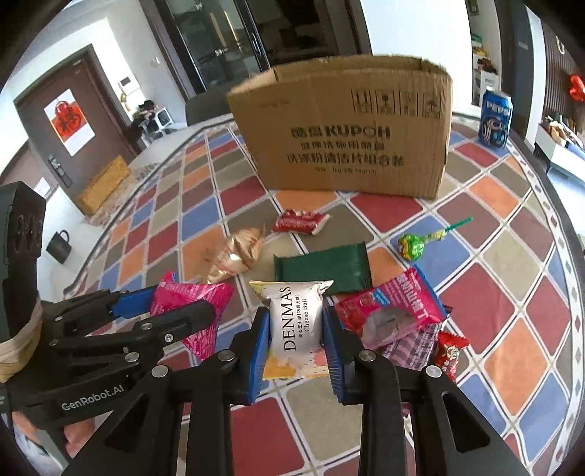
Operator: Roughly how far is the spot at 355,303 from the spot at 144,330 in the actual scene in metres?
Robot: Roughly 0.149 m.
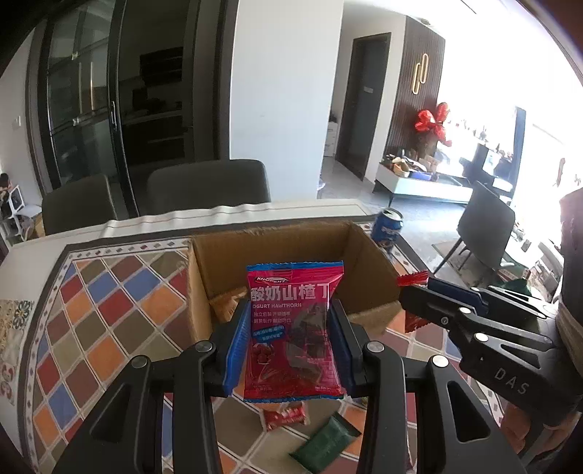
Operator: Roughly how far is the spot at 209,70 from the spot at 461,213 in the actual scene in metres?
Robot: Roughly 3.385 m.
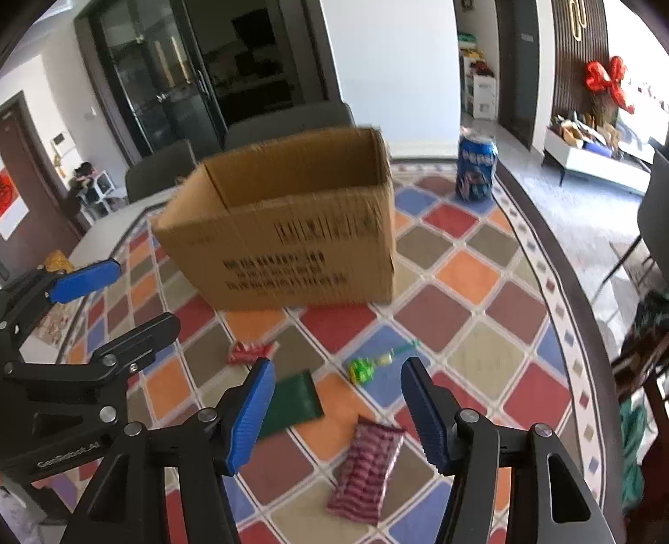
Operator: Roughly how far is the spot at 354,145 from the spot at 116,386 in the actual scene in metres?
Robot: Roughly 0.312 m.
